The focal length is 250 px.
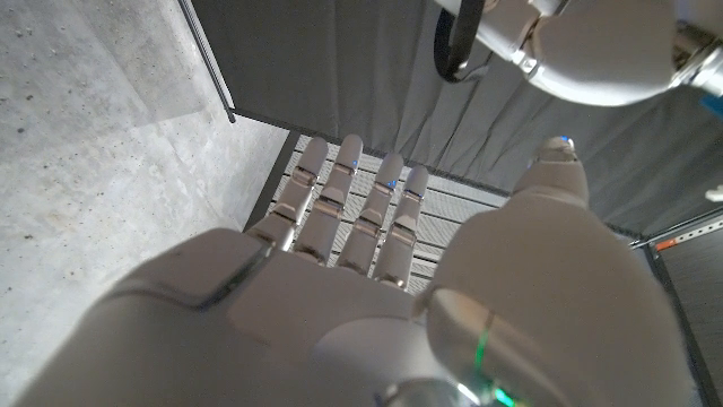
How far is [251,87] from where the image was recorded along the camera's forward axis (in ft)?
2.644

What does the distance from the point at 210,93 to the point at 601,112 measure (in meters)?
1.152

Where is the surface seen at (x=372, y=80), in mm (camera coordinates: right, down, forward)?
(17, -331, 686)

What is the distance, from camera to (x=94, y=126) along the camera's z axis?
550mm

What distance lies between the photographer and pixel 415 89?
26.58 inches

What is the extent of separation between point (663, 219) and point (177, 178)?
5.146 feet

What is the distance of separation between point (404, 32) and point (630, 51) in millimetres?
556

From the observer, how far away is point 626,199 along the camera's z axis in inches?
30.45

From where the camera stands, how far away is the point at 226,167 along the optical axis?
108.3cm

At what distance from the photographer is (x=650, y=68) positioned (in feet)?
0.384

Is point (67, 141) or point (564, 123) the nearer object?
point (67, 141)

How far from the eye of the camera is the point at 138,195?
2.294 feet

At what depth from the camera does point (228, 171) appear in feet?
3.626

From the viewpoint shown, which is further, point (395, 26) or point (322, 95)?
point (322, 95)

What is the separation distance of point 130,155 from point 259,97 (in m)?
0.379

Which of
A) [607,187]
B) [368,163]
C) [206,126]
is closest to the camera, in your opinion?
[607,187]

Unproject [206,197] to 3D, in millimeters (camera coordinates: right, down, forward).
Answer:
(-633, -55, 995)

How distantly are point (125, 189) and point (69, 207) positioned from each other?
0.126 meters

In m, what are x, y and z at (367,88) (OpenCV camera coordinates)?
(0.005, -0.321, 0.708)

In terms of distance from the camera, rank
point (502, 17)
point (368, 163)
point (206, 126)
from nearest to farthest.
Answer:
point (502, 17) → point (206, 126) → point (368, 163)

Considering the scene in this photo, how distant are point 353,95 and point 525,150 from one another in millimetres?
526

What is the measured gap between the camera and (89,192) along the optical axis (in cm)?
57.5

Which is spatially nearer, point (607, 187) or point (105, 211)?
point (105, 211)
